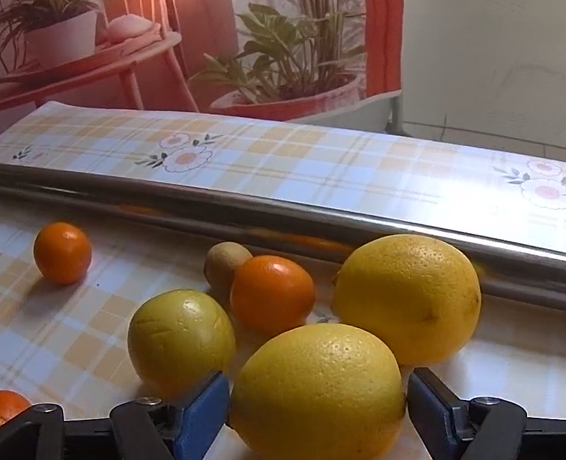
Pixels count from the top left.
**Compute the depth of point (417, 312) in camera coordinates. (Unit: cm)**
17.0

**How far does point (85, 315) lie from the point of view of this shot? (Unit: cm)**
25.1

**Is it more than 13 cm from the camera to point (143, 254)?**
yes

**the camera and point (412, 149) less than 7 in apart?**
no

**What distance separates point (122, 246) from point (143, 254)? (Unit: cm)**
2.0

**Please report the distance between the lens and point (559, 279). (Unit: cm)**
19.4

